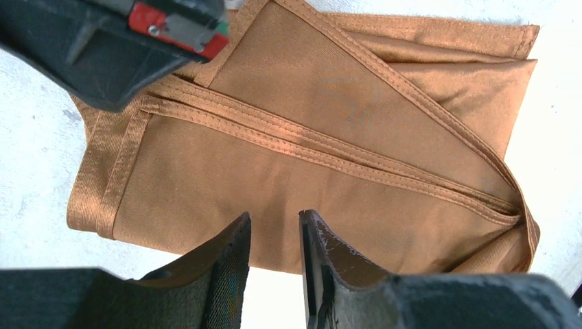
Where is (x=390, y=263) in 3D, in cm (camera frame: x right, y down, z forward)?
(6.4, 6.5, 19.8)

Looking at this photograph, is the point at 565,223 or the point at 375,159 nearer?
the point at 375,159

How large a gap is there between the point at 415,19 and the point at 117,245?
0.228m

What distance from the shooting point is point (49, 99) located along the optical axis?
0.539ft

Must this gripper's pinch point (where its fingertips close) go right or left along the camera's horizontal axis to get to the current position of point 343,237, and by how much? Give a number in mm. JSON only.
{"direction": "right", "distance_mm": 39}

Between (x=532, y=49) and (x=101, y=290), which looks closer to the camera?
(x=101, y=290)

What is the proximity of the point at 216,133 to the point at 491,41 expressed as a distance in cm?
16.5

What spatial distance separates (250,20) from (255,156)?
0.235 feet

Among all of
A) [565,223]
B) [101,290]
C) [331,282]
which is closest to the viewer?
[101,290]

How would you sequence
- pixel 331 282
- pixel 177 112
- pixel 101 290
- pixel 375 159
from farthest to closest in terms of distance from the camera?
pixel 375 159 → pixel 177 112 → pixel 331 282 → pixel 101 290

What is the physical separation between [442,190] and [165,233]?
0.553 feet

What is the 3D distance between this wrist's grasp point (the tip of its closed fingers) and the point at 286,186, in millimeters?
32

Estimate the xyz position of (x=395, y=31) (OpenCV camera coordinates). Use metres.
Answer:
(0.056, -0.076, 0.163)

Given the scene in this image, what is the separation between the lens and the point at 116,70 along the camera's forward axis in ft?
0.335

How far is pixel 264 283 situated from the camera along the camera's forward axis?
0.676 ft

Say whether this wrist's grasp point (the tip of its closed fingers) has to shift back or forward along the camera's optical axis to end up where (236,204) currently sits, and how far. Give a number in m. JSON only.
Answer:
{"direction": "forward", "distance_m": 0.022}

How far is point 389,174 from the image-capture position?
0.186 meters

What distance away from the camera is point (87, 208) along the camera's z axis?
0.481 ft

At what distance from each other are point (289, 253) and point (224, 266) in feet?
0.328

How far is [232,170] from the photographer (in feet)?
0.553

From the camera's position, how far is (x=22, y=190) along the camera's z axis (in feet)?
0.586

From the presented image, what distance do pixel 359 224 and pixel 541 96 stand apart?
0.136m

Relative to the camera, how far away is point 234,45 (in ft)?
0.485

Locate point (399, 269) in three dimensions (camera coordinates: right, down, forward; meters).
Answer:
(0.071, 0.069, 0.199)

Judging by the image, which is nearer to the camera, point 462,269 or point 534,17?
point 534,17

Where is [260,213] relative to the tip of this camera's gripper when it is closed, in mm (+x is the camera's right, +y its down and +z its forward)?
(-13, 2, 28)

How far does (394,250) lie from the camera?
198 mm
